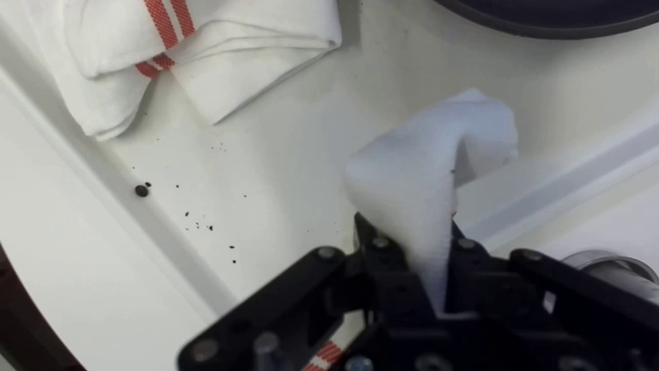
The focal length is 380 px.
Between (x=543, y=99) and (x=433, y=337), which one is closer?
(x=433, y=337)

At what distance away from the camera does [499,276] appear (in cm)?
10.3

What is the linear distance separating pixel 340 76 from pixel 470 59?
0.323 feet

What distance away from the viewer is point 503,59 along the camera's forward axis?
11.20 inches

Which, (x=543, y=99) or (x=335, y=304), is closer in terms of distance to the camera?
(x=335, y=304)

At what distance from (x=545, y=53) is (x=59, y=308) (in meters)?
0.475

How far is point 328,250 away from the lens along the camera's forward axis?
0.407ft

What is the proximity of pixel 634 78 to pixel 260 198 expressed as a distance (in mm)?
308

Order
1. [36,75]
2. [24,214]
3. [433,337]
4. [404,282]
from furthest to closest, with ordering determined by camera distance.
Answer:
[24,214] → [36,75] → [404,282] → [433,337]

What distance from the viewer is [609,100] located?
29.6 cm

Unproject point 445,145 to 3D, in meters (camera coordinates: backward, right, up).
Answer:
(-0.130, 0.039, 0.014)

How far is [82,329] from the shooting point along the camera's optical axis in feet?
1.200

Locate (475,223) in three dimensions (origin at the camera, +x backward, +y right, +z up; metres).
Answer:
(-0.327, 0.126, -0.032)

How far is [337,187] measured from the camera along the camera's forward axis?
0.316 m

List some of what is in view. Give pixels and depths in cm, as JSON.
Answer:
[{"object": "white cloth", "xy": [411, 164], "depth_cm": 12.9}]

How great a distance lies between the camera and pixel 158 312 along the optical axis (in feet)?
1.173

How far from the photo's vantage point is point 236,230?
32.9 cm

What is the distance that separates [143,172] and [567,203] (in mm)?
350
